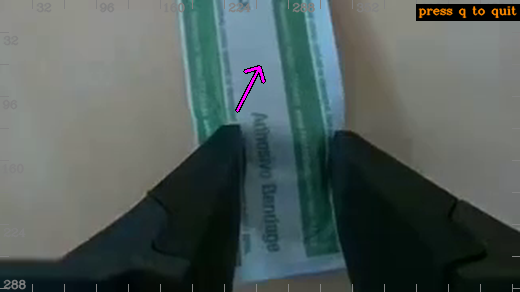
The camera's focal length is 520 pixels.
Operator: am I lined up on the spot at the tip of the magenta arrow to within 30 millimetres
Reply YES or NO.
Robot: YES
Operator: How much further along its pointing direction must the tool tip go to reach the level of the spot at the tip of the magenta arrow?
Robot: 14 millimetres more.
